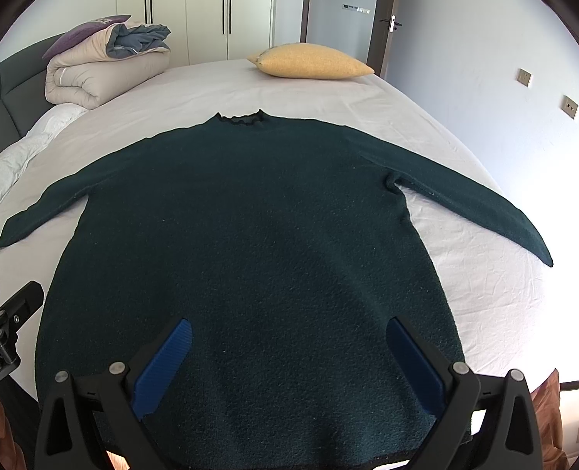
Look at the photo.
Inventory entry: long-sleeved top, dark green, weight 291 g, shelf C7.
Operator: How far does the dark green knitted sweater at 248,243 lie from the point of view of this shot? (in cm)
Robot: Around 22.9 cm.
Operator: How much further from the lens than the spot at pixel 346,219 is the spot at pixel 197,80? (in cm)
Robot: Estimated 52.4 cm.
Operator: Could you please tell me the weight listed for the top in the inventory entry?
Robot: 291 g
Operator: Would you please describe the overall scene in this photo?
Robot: A dark green long-sleeved top is spread out flat on a bed with a pale sheet. Folded bedding sits at the upper left and a yellow pillow lies at the far edge, with white walls and cabinets behind. Black robotic gripper parts with blue pads reach in from the bottom.
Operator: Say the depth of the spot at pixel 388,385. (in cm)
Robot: Close to 14.1 cm.
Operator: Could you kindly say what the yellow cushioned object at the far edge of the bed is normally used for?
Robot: Resting the head on
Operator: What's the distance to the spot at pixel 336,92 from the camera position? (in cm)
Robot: Around 62.5 cm.
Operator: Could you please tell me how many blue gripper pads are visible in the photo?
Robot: There are two blue gripper pads visible.
